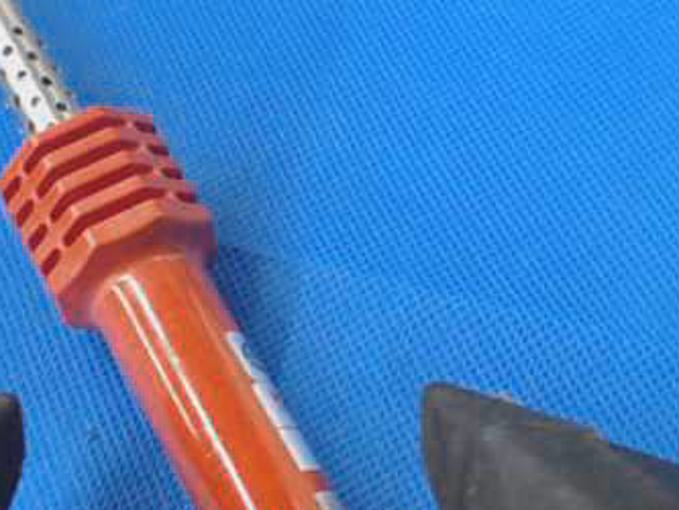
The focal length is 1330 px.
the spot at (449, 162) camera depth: 20.9 cm.
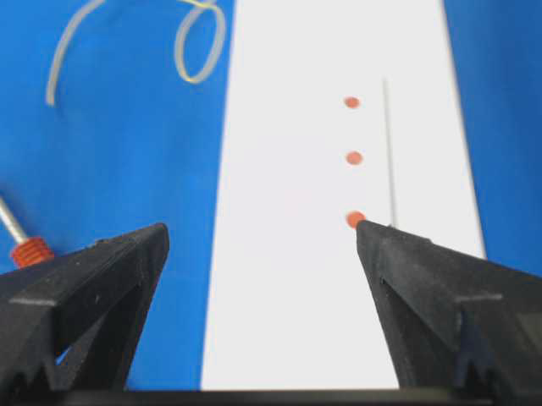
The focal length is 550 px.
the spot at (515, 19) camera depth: 59.7 cm.
